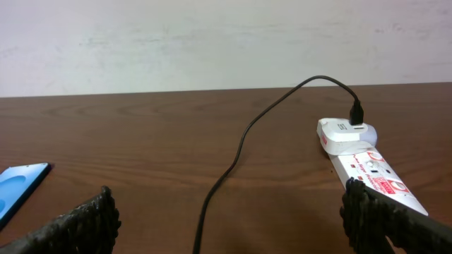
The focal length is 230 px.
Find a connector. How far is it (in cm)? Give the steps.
Position in the image: (357, 112)
Edges: (356, 100), (356, 124)
Size in the image = 124 − 100 = 24 px
Physical size ≈ 3.5 cm
Depth = focal length × physical size ÷ size in the image = 230 × 3.5 ÷ 24 = 33.5 cm
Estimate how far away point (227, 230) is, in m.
0.270
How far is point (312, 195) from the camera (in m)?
0.302
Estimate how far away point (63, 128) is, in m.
0.508
